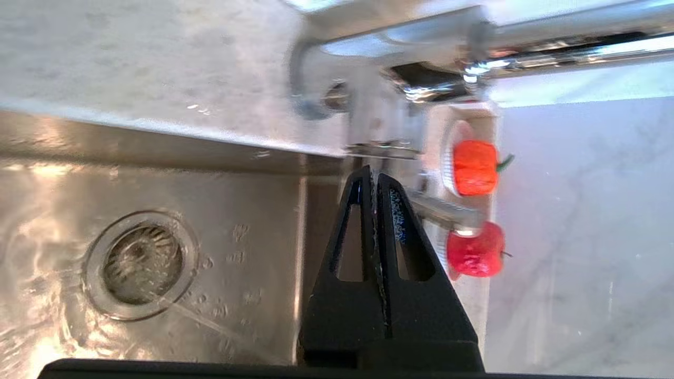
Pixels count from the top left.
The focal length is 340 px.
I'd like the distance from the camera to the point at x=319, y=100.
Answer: 9.2 inches
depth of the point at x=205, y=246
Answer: 16.9 inches
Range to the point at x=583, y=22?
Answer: 6.0 inches
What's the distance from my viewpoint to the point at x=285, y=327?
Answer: 21.4 inches
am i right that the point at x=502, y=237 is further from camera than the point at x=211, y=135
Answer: Yes
